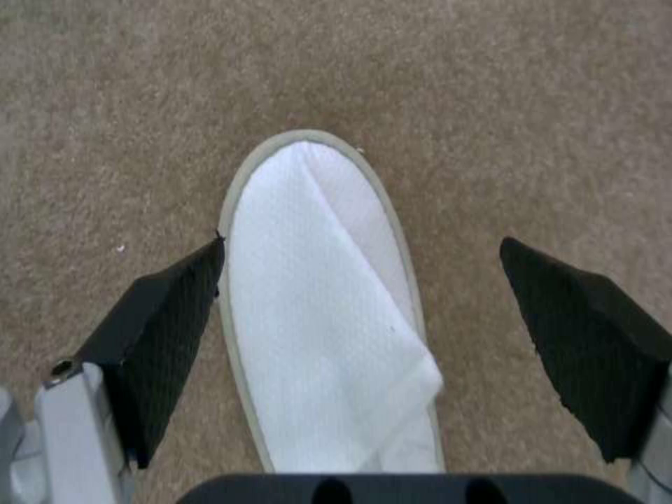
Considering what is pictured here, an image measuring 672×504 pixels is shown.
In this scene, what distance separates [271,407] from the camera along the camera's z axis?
0.197 m

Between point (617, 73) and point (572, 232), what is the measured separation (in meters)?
0.112

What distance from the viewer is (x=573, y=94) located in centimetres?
26.1

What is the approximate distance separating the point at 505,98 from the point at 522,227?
0.246 feet

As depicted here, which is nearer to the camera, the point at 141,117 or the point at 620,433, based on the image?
the point at 620,433

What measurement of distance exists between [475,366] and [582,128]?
6.42 inches

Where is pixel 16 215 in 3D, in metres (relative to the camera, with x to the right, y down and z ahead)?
(-0.191, -0.016, 0.201)

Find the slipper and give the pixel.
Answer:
[329,309]

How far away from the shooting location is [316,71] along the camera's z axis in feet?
0.782

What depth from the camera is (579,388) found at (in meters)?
0.088

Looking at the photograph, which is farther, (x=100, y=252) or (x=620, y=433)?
(x=100, y=252)

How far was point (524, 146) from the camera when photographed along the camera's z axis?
249 mm

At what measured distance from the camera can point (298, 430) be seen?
19.5 cm

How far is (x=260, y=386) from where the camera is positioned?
0.655 feet

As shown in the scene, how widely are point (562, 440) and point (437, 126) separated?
177mm

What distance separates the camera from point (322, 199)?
8.60 inches

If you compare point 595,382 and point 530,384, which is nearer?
point 595,382

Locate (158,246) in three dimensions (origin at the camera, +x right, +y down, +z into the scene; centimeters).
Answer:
(-11.0, -0.2, 20.8)
